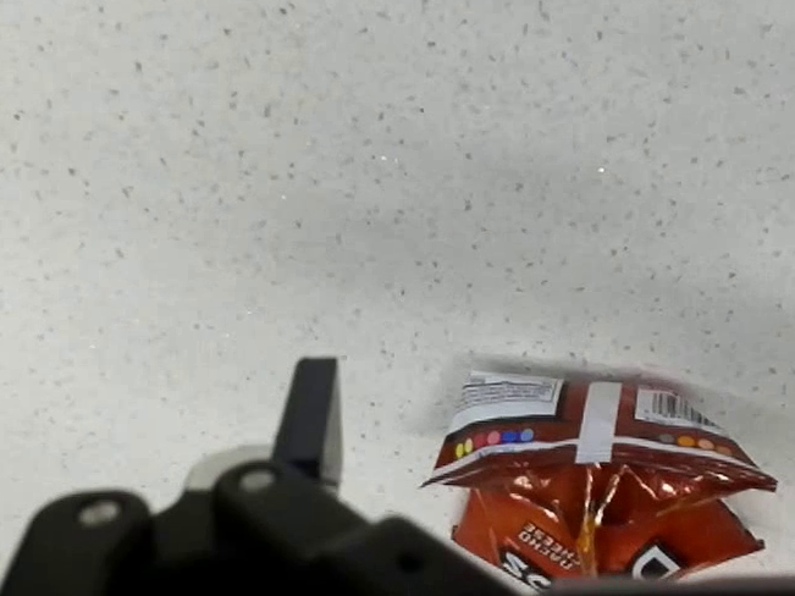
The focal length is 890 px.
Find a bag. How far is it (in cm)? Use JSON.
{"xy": [552, 492], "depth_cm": 31.2}
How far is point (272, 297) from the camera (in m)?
0.36
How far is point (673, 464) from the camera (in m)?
0.30
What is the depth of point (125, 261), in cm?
36.2
